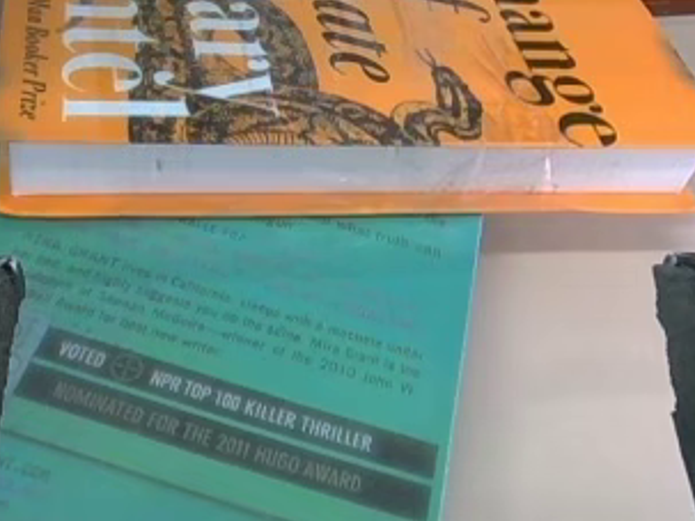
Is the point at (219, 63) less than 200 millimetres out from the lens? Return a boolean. false
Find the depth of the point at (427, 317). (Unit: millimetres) 286 millimetres
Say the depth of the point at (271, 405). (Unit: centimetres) 25.5 centimetres
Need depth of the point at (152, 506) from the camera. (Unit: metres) 0.229 metres
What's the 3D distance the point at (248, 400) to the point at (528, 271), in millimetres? 125 millimetres
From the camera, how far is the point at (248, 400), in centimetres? 25.4 centimetres
